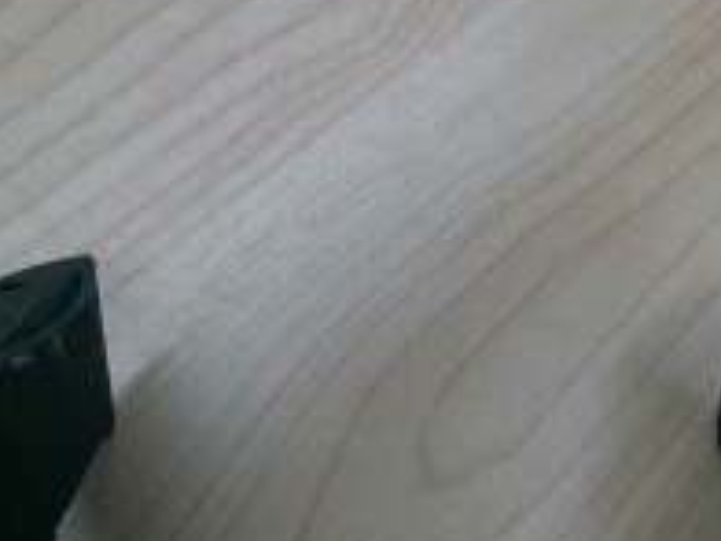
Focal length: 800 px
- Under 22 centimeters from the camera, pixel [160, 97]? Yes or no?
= Yes.
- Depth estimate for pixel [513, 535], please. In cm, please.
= 9.5
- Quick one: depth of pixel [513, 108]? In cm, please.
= 12.4
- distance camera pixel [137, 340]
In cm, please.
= 10.6
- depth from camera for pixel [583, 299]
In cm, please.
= 10.9
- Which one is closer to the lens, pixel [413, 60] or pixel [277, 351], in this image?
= pixel [277, 351]
